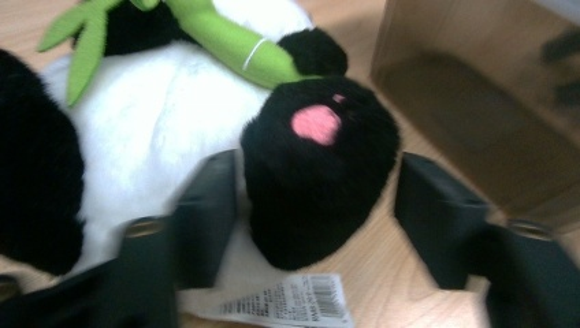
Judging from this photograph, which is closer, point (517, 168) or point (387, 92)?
point (517, 168)

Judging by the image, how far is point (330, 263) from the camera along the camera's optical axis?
173 mm

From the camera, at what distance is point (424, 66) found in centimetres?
21.8

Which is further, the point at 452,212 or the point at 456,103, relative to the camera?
the point at 456,103

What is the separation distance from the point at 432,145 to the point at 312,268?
142 mm

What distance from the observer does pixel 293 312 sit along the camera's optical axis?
15.6 cm

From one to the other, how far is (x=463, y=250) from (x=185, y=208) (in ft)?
0.21

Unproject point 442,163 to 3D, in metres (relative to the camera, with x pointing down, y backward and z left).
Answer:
(-0.001, -0.225, -0.116)

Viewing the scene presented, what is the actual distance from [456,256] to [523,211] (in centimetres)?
16.9

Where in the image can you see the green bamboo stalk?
[226,41]

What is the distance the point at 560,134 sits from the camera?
0.520ft

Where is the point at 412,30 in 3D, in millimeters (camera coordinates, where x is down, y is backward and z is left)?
(-99, -219, -91)

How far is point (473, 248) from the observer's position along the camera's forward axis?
0.224 ft

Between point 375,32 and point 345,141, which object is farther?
point 375,32

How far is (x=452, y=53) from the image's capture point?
0.20 metres

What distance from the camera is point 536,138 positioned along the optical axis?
16.9cm

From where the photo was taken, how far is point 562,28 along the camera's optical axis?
142 mm

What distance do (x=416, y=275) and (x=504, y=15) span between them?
15.3 cm
